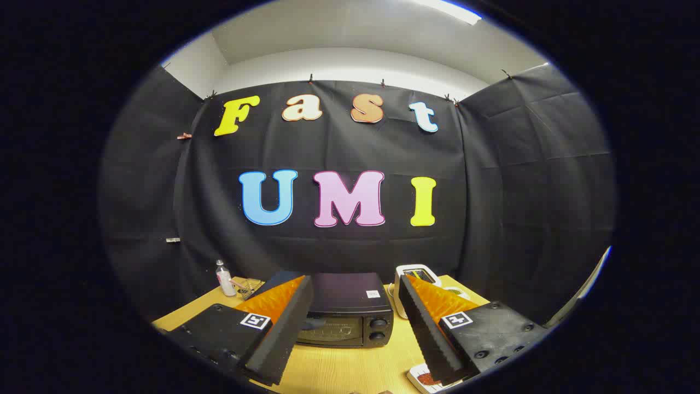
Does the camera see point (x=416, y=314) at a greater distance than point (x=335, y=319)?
No.

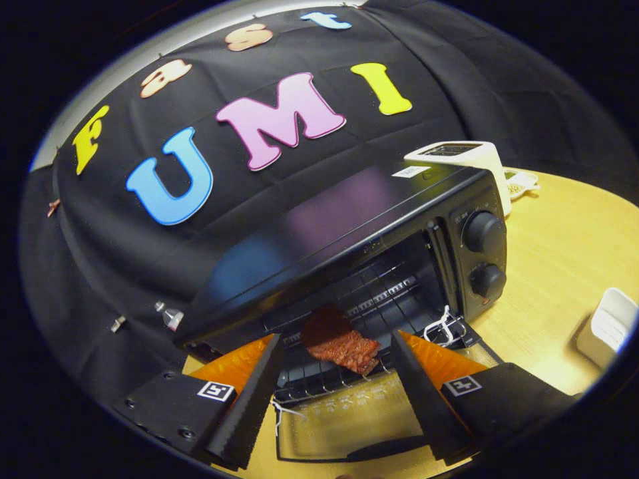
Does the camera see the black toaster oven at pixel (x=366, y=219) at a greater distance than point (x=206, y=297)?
No.

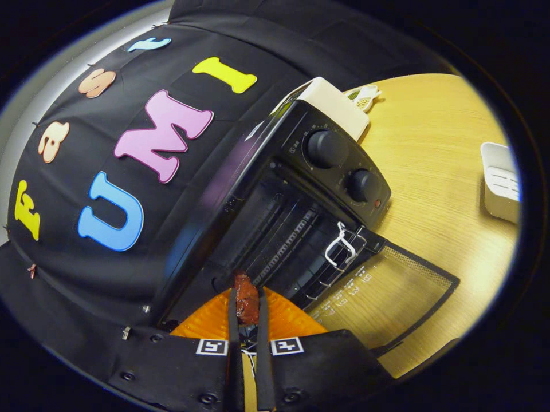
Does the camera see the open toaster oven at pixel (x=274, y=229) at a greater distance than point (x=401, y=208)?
Yes.

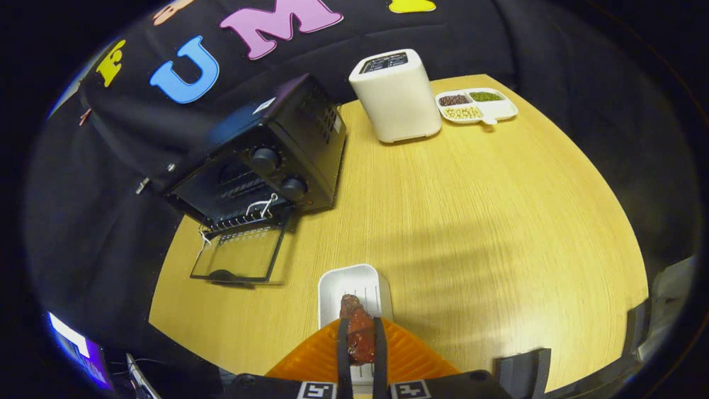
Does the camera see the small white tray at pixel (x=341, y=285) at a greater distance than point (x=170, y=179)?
No.

